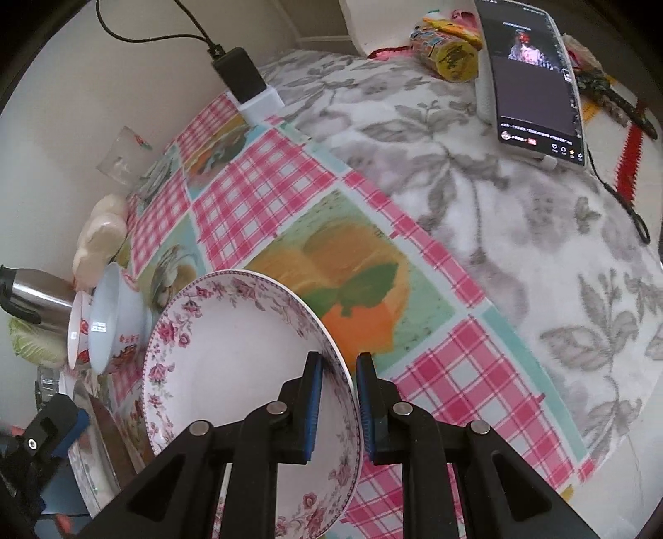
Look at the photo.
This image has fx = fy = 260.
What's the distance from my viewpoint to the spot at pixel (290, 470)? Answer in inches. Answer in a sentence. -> In camera coordinates, the spot at pixel (290, 470) has a depth of 4.8 inches.
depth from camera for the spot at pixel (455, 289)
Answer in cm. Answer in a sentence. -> In camera coordinates, the spot at pixel (455, 289) has a depth of 12.3 centimetres.
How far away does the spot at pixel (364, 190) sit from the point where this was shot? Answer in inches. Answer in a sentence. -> Along the camera's viewing axis, the spot at pixel (364, 190) is 6.3 inches out.
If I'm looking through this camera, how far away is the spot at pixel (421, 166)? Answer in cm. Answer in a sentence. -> Along the camera's viewing axis, the spot at pixel (421, 166) is 15.0 centimetres out.
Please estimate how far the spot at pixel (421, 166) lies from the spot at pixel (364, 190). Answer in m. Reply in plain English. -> Straight-line distance, the spot at pixel (421, 166) to the spot at pixel (364, 190): 0.044 metres.
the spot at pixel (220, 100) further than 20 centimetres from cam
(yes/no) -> Yes.
